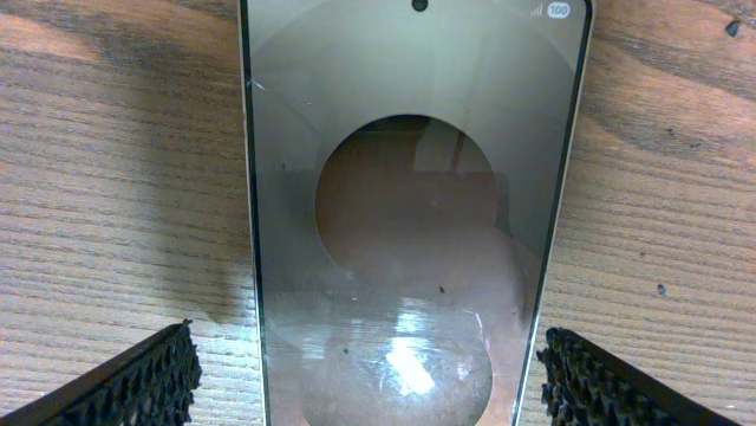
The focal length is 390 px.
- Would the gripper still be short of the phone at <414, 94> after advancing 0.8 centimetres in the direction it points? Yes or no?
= Yes.
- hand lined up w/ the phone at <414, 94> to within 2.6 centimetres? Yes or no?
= No.
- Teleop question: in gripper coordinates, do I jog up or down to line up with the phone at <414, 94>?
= Up.
